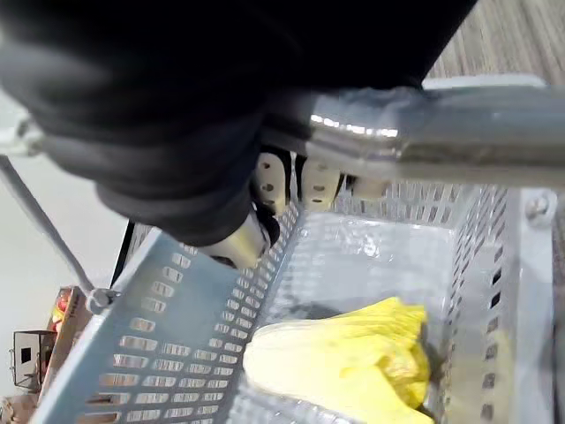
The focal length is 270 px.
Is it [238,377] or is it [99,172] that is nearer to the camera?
[99,172]

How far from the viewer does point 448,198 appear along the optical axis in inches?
11.28

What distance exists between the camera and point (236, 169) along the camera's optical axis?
0.066m

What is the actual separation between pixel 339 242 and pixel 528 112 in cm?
32.5

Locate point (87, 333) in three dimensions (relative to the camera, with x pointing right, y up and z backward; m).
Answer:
(-0.127, -0.075, -0.179)

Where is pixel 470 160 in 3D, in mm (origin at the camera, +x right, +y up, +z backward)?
(37, 12, -50)

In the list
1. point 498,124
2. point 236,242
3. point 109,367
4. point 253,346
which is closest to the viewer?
point 498,124

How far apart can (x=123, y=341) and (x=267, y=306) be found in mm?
198

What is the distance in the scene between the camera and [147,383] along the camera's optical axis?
0.229 meters

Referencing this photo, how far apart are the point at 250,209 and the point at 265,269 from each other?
271 millimetres

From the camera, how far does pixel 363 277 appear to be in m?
0.337

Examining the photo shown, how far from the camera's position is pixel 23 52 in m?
0.040

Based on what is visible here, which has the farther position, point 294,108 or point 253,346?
point 253,346

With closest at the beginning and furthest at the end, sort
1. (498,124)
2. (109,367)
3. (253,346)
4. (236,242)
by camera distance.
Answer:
1. (498,124)
2. (236,242)
3. (109,367)
4. (253,346)

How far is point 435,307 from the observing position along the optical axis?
279mm

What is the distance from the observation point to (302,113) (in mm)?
62

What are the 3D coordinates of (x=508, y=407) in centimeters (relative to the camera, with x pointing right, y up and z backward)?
(9.8, -7.8, -10.9)

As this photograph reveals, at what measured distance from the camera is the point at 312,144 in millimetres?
64

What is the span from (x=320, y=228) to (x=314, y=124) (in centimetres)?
32.6

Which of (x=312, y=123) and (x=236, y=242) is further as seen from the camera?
(x=236, y=242)

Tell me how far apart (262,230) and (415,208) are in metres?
0.278

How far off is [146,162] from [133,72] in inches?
0.68

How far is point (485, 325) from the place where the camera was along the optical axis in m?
0.163
